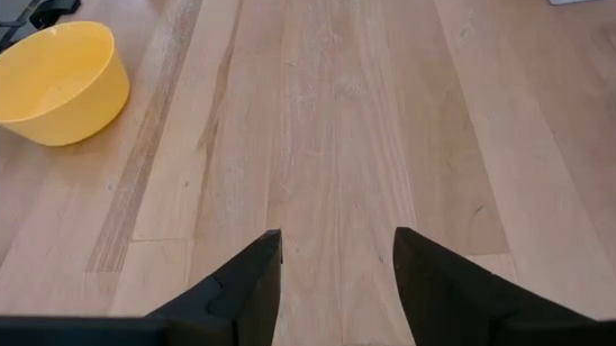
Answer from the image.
Is pixel x=536, y=325 more distant from the camera than 2.3 cm? Format: JSON
=> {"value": true}
Tell me how far into the scene pixel x=332, y=73 sits, measured from the camera. Use cm. Format: JSON
=> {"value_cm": 30.3}
how far away is pixel x=350, y=202 from the camera in this shot
Use cm. Format: JSON
=> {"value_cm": 23.3}
I'd like the distance from the camera to pixel x=125, y=222. Use cm. Format: JSON
=> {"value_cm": 24.9}
Pixel x=130, y=65: how much farther than pixel x=541, y=84? Use cm. Format: JSON
=> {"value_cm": 9.0}
Distance from pixel x=350, y=202 to pixel x=332, y=73? Use cm. Format: JSON
=> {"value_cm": 12.3}
If you measured straight from pixel x=541, y=84 to pixel x=603, y=125 with a ruler, what would you get? Use cm. Format: JSON
=> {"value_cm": 4.8}
How far into the scene is pixel x=603, y=125, counting from the camera? Use cm. Format: JSON
=> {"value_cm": 23.9}
